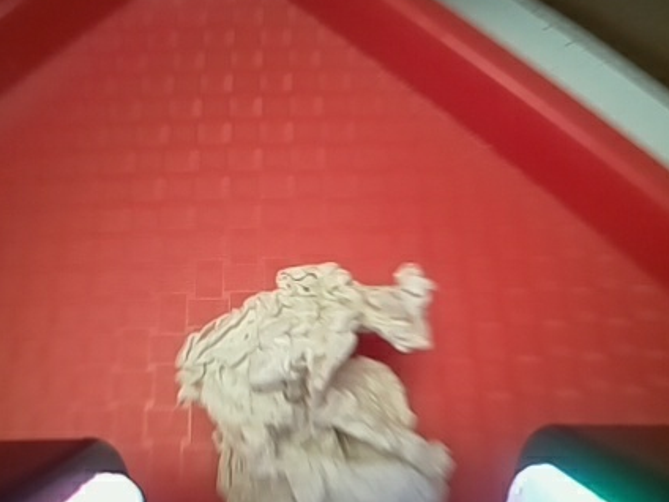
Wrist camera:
**Depth of point (388, 146) from the viewer? No need to be exact. Answer in a sentence.**
Seen from the camera, point (388, 146) lies at a depth of 0.14 m.

**Estimate the distance from the camera to point (354, 464). No need to be exact. Answer in a sentence.**
From the viewpoint of this photo, point (354, 464) is 0.09 m away.

**I need the actual distance from point (388, 146) to point (354, 464), not the on-screen one. No need to be exact. Answer in a sentence.**
The segment joining point (388, 146) and point (354, 464) has a length of 0.08 m.

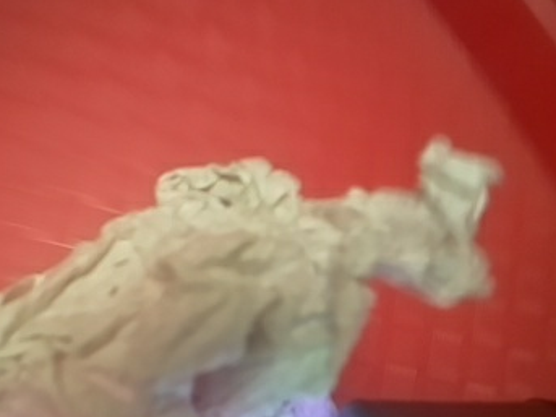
**Depth of point (410, 107) from the viewer? No need to be exact. Answer in a sentence.**
Seen from the camera, point (410, 107) lies at a depth of 0.12 m.

**Estimate the distance from the camera to point (333, 145). No need to be exact. Answer in a sentence.**
From the viewpoint of this photo, point (333, 145) is 0.12 m away.

**I need the actual distance from point (526, 90) to point (333, 145), not the on-screen one. No need to be exact. Answer in a sentence.**
The segment joining point (526, 90) and point (333, 145) has a length of 0.04 m.

